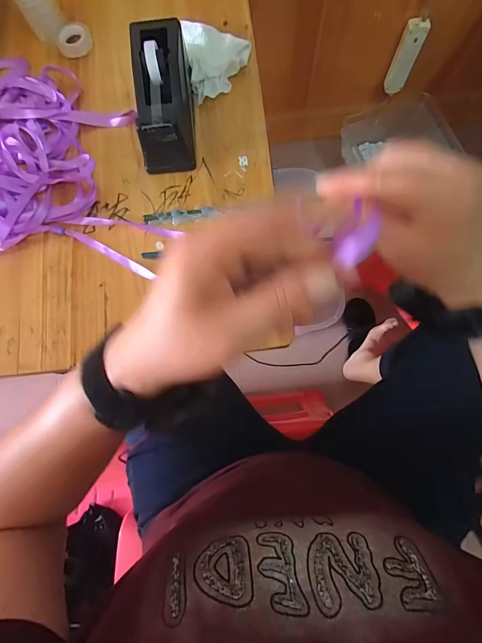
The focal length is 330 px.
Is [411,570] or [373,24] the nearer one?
[411,570]

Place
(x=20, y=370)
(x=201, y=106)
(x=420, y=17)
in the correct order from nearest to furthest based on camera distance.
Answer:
1. (x=20, y=370)
2. (x=201, y=106)
3. (x=420, y=17)

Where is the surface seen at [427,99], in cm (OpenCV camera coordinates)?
(61.1, -72.5, 107.8)

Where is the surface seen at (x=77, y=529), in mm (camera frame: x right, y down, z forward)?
(-331, 420, 667)

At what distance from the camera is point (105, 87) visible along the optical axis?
0.436m

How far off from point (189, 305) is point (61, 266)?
0.289 metres

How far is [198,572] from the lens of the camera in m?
0.224

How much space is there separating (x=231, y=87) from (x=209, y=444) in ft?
1.599

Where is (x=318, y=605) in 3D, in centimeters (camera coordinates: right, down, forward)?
(4.8, 17.6, 20.4)

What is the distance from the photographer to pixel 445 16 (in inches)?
33.93

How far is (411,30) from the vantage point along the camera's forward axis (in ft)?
2.916

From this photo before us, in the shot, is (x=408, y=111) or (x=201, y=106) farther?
(x=408, y=111)

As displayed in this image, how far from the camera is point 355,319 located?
40.74 inches

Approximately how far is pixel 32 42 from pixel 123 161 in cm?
24.2

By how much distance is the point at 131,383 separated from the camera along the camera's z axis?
19.1cm

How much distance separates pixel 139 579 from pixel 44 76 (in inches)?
21.96

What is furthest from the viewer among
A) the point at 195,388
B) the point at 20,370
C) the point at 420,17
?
the point at 420,17

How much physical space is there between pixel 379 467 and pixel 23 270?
2.110 feet

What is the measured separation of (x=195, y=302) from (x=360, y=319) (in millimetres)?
949

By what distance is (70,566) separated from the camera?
1.989 ft

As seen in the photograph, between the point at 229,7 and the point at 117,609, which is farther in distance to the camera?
the point at 229,7

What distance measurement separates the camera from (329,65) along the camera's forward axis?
37.73 inches

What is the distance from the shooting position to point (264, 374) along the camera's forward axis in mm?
1093
